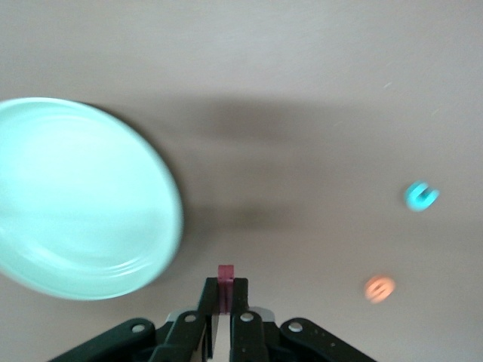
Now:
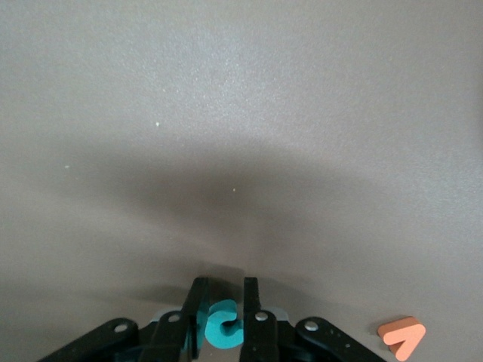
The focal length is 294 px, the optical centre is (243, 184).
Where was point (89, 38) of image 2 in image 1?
[345, 43]
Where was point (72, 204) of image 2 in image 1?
[342, 142]
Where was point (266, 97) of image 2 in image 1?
[455, 46]
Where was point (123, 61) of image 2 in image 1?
[365, 51]
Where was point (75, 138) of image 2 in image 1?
[341, 104]
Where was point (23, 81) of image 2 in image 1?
[311, 80]
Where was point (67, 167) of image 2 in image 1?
[338, 122]
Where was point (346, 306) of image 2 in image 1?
out of view
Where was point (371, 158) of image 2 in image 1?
out of view
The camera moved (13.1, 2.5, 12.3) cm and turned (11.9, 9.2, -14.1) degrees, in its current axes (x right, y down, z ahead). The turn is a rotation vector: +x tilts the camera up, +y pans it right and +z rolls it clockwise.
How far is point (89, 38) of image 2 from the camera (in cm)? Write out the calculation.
Same point in image 1: (345, 43)
Lens distortion: small
Without the rotation = (345, 43) rotated by (-11.9, -9.2, 14.1) degrees = (311, 136)
Disparity in x = 311 - 89 = 222 px
Pixels from centre = 311 - 243 = 68 px
Depth = (focal length × move right - pixels from centre × move ahead) / disparity = (294 × 13.1 - 68 × 12.3) / 222 = (3851.4 - 836.4) / 222 = 3015 / 222 = 13.6 cm
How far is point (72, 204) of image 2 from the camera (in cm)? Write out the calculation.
Same point in image 1: (342, 142)
Lens distortion: small
Without the rotation = (342, 142) rotated by (-11.9, -9.2, 14.1) degrees = (292, 222)
Disparity in x = 292 - 72 = 220 px
Pixels from centre = 292 - 243 = 49 px
Depth = (focal length × move right - pixels from centre × move ahead) / disparity = (294 × 13.1 - 49 × 12.3) / 220 = (3851.4 - 602.7) / 220 = 3248.7 / 220 = 14.8 cm
